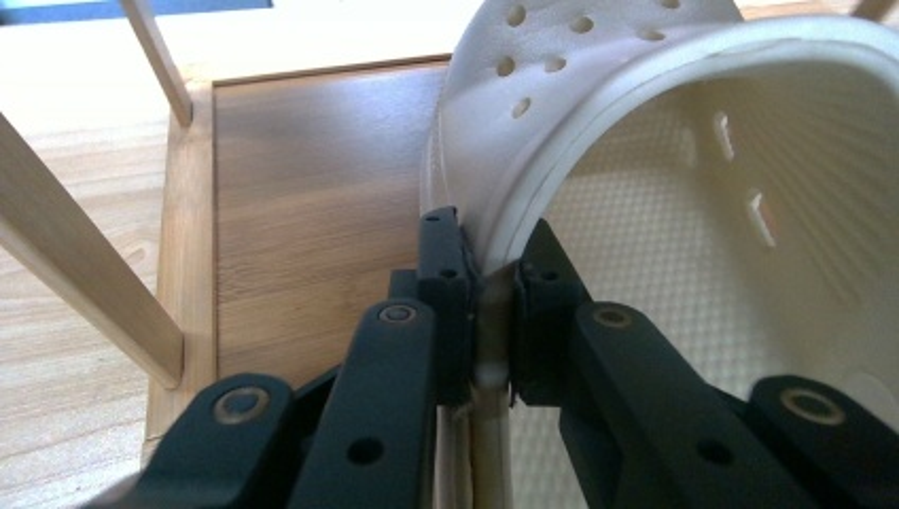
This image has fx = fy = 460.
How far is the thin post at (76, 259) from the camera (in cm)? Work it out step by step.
Actual span ~ 1.7 cm
Opposite edges: (47, 285), (102, 238)
Apparent span = sqrt((102 - 47)**2 + (285 - 238)**2) = 72 px
Distance from the camera = focal length * actual span / apparent span = 460 * 1.7 / 72 = 10.9 cm
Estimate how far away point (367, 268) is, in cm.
18.7
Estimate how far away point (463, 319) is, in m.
0.083
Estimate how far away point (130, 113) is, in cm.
23.6
